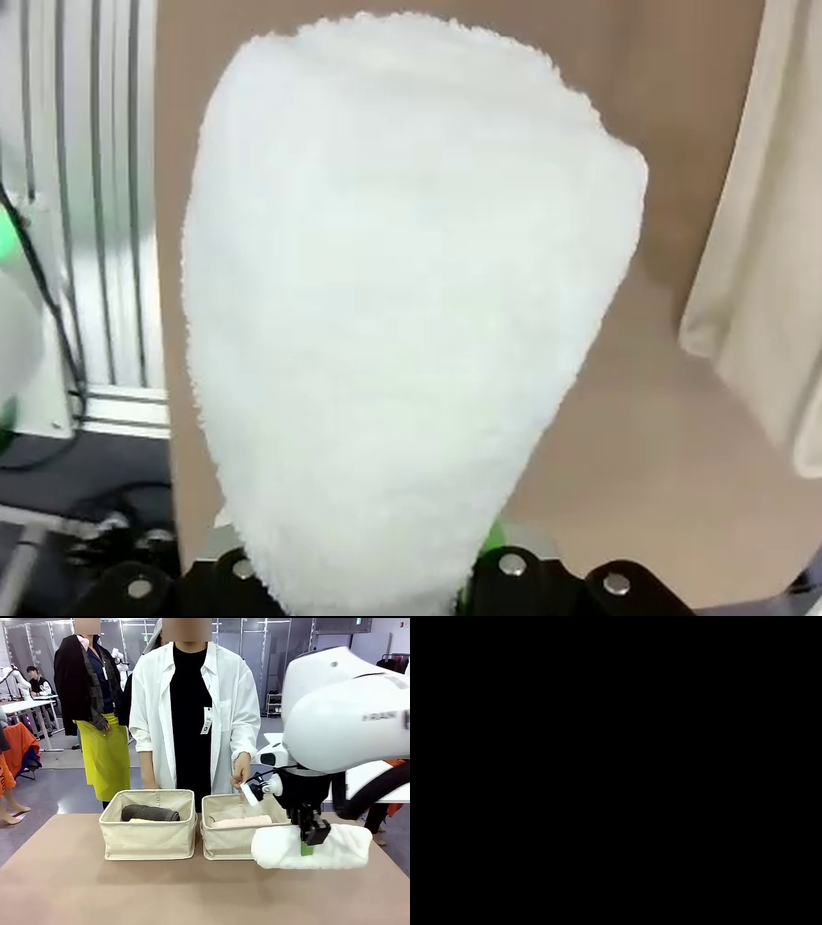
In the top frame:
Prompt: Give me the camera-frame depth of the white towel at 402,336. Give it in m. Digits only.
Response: 0.084

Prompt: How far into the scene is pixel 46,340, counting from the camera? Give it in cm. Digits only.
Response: 50.6

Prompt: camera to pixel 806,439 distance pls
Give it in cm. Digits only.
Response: 28.3

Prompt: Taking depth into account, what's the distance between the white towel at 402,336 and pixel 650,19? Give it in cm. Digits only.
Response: 29.9

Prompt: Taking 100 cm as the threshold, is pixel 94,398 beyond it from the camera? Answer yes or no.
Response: no

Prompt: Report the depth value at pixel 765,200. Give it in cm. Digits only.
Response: 31.9

